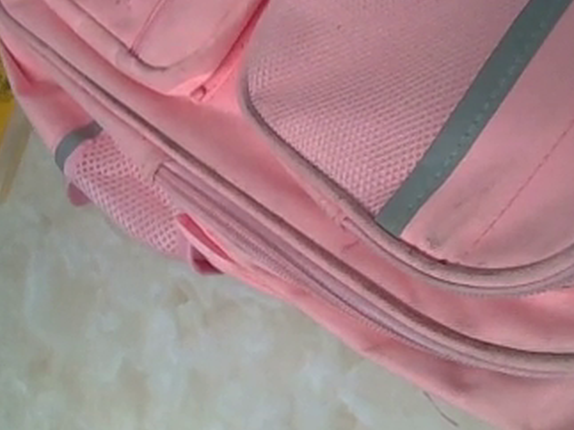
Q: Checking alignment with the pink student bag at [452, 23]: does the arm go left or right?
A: The pink student bag at [452, 23]? right.
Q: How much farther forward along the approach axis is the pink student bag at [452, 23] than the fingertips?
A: About 13.7 cm, forward only.
